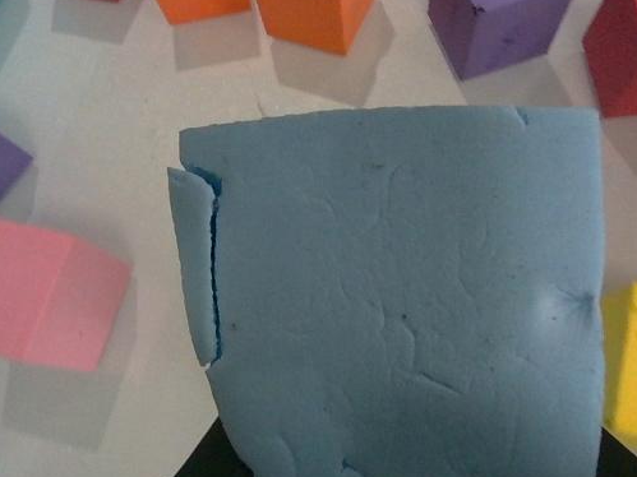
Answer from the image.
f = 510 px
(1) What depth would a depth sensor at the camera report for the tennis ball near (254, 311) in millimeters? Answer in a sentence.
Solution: I can't find the tennis ball in this picture.
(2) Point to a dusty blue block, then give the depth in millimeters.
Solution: (406, 319), 65 millimetres
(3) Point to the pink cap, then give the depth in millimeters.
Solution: I'd need a view that shows the pink cap, and this one doesn't.
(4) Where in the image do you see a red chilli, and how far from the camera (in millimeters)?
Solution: I don't see the red chilli anywhere in the frame.
